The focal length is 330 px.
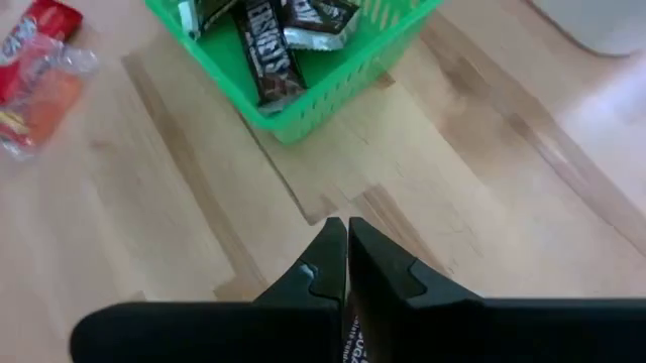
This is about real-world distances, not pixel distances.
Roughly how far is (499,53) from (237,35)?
15.9 centimetres

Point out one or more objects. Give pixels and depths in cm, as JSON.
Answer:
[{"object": "dark wrapped candy", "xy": [352, 341], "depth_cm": 14.8}]

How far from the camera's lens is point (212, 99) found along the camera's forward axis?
0.19 m

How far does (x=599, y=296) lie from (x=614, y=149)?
79 millimetres

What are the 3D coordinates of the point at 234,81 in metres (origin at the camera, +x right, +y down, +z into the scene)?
(-0.051, -0.058, 0.194)

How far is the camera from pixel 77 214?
0.580 feet

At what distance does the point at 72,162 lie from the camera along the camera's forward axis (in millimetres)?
186

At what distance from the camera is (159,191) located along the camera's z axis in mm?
179

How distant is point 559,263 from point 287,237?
135 millimetres

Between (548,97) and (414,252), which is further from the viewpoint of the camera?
(548,97)

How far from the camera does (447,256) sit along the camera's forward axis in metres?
0.16

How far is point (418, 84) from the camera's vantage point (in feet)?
0.63

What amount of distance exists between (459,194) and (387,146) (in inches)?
1.79

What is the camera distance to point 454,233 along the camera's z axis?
0.17 metres

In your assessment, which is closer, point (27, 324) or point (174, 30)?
point (174, 30)

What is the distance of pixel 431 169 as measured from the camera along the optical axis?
0.576ft

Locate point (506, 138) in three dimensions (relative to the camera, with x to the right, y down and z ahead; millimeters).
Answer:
(101, -23, 180)
